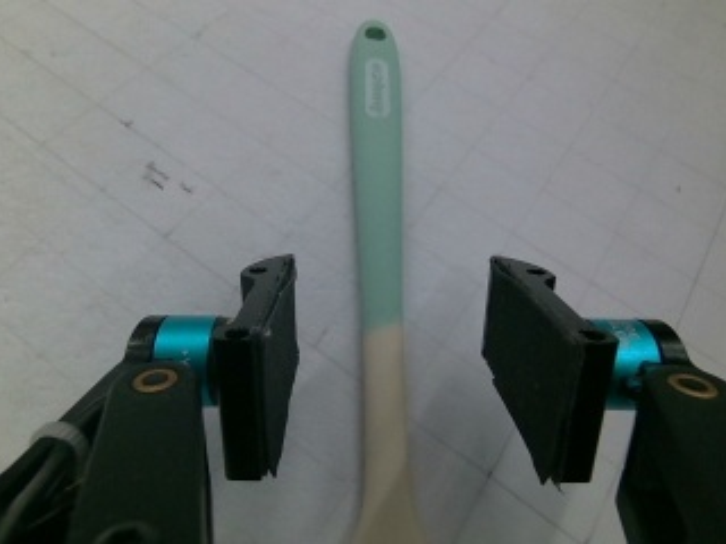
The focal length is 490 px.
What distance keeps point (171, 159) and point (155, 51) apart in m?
0.044

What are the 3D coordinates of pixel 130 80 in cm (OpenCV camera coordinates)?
(-7.1, -5.9, 14.7)

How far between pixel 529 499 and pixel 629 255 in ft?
0.242

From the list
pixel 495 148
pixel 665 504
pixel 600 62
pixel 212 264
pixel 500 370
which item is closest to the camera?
pixel 665 504

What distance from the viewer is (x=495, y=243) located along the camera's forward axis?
136 millimetres

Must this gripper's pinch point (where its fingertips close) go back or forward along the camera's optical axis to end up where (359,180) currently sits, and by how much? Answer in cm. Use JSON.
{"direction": "forward", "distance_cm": 2.2}

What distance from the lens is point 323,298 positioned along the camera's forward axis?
12.3 cm

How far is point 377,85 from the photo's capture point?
0.150 m

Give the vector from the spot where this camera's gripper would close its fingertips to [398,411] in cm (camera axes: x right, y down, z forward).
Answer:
(0.2, 2.4, -0.2)

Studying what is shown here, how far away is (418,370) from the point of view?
11.8 centimetres

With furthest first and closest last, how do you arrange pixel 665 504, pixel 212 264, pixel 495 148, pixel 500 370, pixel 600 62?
pixel 600 62 > pixel 495 148 > pixel 212 264 > pixel 500 370 > pixel 665 504

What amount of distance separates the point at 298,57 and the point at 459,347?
0.347 feet

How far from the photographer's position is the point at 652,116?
0.166 meters

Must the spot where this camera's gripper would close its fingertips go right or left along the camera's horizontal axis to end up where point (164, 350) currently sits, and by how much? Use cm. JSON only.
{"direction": "left", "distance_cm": 3.6}

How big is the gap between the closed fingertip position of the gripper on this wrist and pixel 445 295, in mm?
21

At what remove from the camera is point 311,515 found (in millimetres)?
102

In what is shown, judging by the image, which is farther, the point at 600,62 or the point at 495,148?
the point at 600,62

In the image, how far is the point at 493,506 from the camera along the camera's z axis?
10.7 cm

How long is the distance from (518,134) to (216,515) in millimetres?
134

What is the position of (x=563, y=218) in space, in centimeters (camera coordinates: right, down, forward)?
(5.7, -1.5, 14.3)

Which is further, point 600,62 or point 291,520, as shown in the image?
point 600,62

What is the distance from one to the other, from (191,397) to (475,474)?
7.2 centimetres

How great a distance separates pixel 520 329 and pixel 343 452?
49 mm

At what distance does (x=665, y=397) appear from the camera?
0.066 m

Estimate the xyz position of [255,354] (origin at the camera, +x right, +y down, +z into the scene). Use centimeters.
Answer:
(-1.6, 1.2, 7.0)

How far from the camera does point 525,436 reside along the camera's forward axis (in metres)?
0.085

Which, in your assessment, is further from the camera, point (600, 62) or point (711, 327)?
point (600, 62)
